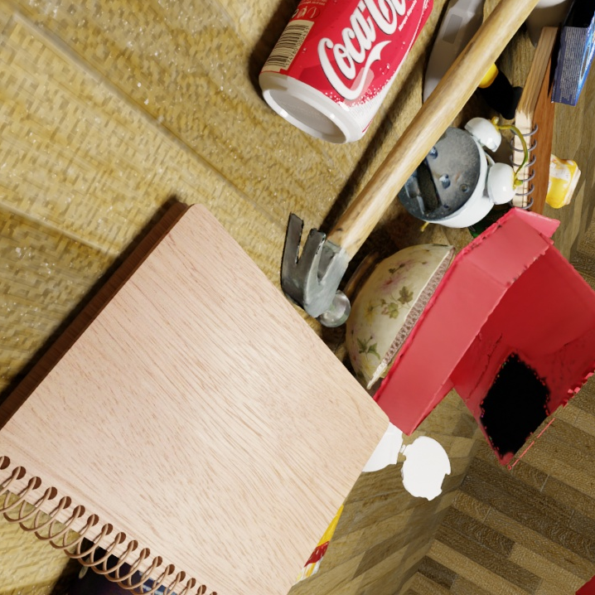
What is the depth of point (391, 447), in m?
0.786
